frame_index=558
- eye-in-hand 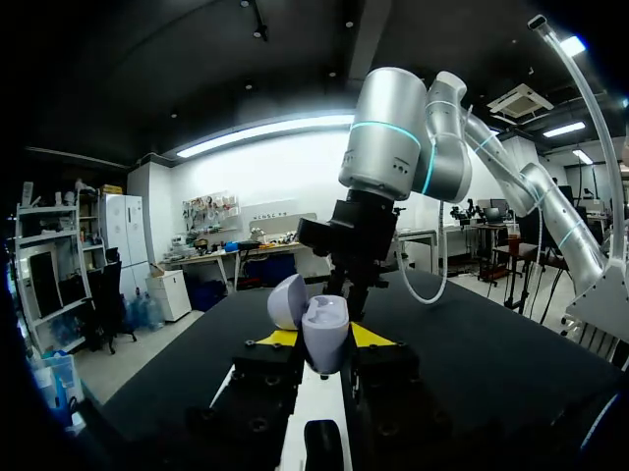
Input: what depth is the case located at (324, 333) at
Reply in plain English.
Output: The estimated depth of the case located at (324, 333) from the camera is 0.3 feet.
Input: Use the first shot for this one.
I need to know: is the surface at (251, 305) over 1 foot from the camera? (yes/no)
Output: Yes
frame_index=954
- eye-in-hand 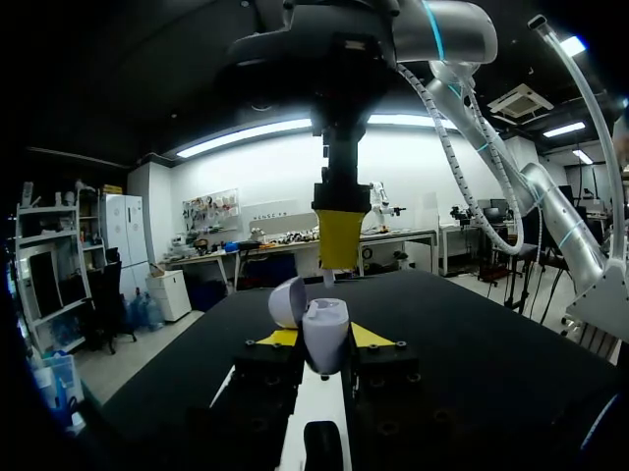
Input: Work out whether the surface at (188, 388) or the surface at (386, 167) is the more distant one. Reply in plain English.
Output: Between the surface at (386, 167) and the surface at (188, 388), the one that lies farther from the camera is the surface at (386, 167).
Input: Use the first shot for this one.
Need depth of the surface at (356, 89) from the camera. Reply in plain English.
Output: The surface at (356, 89) is at a depth of 8.0 feet.
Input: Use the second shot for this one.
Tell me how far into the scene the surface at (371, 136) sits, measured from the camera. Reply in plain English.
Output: From the lens, the surface at (371, 136) is about 9.8 feet away.
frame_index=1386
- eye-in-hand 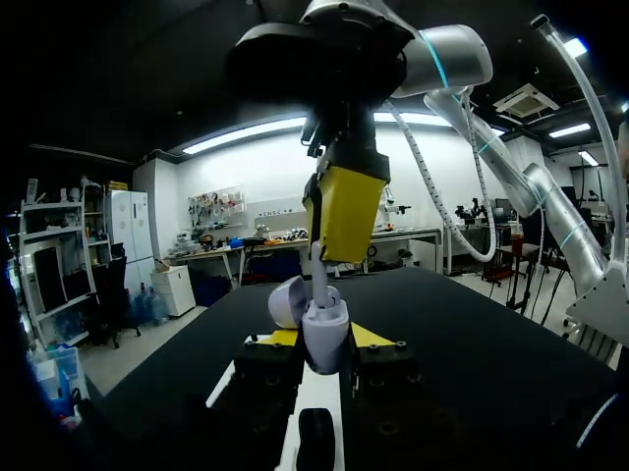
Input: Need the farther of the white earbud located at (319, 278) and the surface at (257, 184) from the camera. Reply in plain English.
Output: Checking the white earbud located at (319, 278) against the surface at (257, 184), the farther from the camera turns out to be the surface at (257, 184).
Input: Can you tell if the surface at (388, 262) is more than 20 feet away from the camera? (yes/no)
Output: No
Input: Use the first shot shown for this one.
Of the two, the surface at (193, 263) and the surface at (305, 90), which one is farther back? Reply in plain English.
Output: Ranking the surface at (193, 263) and the surface at (305, 90) by depth, the farther comes out as the surface at (193, 263).
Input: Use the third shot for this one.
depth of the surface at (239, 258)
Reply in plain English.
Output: The estimated depth of the surface at (239, 258) from the camera is 9.7 feet.
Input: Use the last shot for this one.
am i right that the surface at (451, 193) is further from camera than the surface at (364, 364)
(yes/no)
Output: Yes
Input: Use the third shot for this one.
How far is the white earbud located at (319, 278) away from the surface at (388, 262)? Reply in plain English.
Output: The actual distance between the white earbud located at (319, 278) and the surface at (388, 262) is close to 10.1 feet.
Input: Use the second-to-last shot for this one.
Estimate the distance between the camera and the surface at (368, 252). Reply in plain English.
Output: The distance from the camera to the surface at (368, 252) is 9.0 feet.
